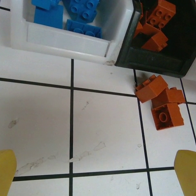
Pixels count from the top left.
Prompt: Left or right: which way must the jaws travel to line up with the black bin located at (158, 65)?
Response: right

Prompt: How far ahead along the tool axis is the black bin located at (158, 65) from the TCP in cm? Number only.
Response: 15.4

